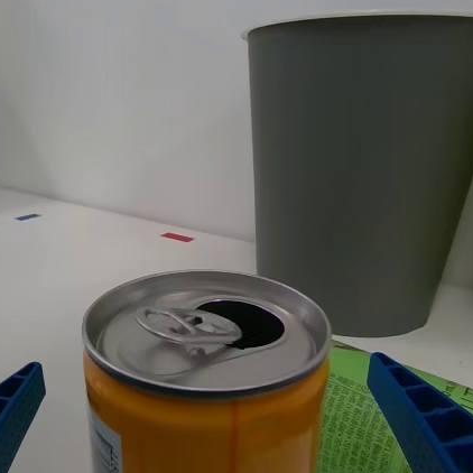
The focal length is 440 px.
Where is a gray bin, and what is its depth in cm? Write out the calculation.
Pixel: (364, 164)
Endpoints: (362, 16), (362, 335)
Size in pixels = 335 - 16 = 319 px
True size: about 23.0 cm
Distance = focal length * true size / size in pixels = 440 * 23.0 / 319 = 31.7 cm
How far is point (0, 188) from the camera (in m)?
0.828
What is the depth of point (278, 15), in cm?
46.7
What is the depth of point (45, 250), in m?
0.520
